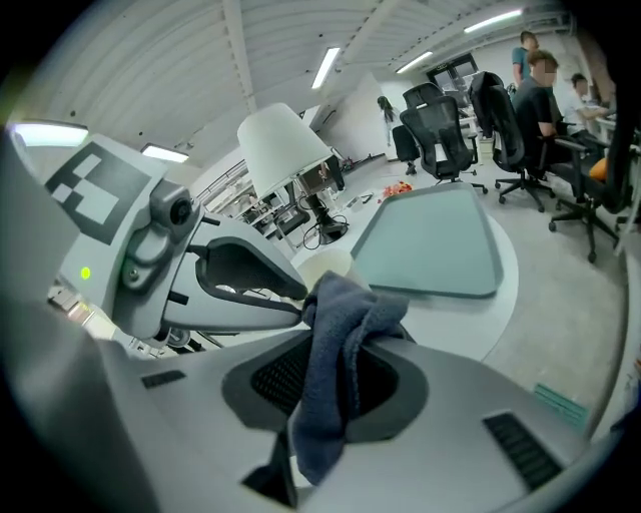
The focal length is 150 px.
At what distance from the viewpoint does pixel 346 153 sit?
4.77 meters

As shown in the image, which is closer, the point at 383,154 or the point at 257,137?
the point at 257,137

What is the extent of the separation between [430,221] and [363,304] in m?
0.26

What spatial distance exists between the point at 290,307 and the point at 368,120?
5.29m

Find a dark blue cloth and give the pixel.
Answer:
[339, 386]

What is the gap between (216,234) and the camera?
0.327 feet

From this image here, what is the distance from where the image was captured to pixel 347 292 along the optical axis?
0.10 m

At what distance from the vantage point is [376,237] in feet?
1.02

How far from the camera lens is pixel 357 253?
29.9cm

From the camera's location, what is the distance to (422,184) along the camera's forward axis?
1.97 meters

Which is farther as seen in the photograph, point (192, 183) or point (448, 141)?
point (192, 183)

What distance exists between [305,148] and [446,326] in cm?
35.6

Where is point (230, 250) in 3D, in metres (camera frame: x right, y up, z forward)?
(-0.075, 0.003, 0.109)

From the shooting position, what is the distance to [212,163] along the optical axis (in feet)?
9.95

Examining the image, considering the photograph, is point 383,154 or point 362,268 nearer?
point 362,268

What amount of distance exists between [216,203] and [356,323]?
451.2cm

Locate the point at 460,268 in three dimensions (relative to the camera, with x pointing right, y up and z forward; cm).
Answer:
(17.6, -1.7, 15.7)

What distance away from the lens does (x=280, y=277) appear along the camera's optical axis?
0.12m
